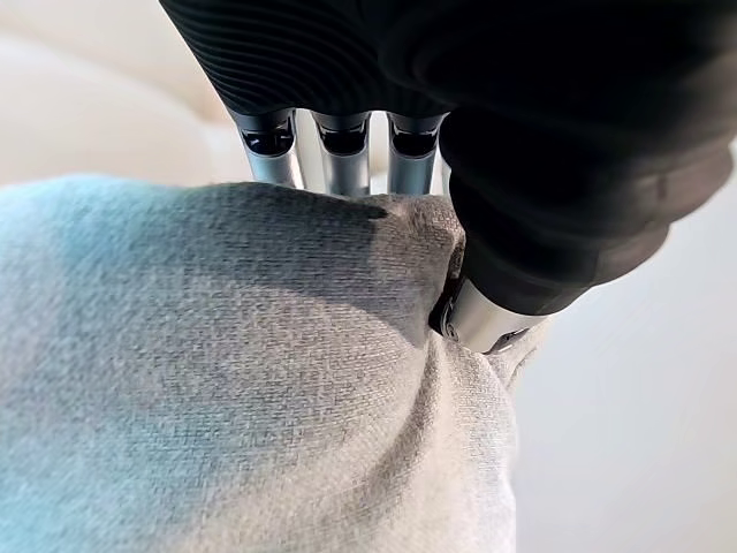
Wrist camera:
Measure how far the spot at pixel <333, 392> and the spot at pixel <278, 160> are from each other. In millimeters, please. 80
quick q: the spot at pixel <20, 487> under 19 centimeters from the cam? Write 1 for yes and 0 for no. 1
